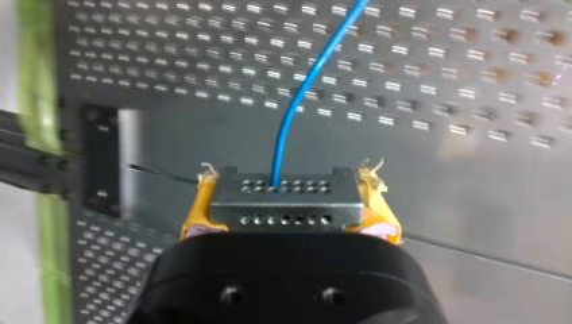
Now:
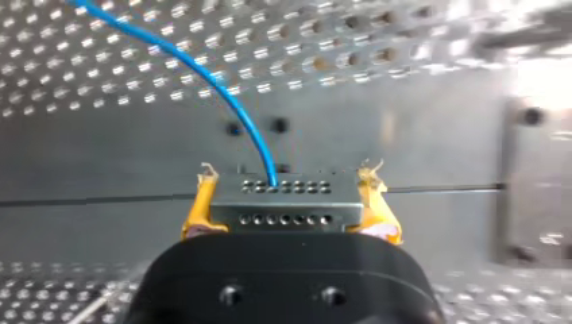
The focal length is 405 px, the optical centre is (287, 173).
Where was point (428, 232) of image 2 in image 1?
out of view
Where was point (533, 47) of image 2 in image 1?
out of view
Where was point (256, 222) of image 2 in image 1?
moved
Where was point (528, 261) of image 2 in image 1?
out of view
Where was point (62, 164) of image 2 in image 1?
[480, 204]
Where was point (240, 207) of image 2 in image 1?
moved
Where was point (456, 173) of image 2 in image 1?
out of view
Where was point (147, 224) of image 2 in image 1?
out of view
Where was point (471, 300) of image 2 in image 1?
out of view
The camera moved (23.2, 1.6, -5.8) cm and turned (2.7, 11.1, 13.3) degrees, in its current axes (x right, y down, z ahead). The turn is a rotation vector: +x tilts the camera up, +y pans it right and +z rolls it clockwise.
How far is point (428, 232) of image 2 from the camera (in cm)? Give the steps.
In image 1: out of view, so can't triangulate
Depth ~ 25.1 cm
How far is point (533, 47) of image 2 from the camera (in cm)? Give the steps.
In image 1: out of view, so can't triangulate
Depth ~ 21.4 cm
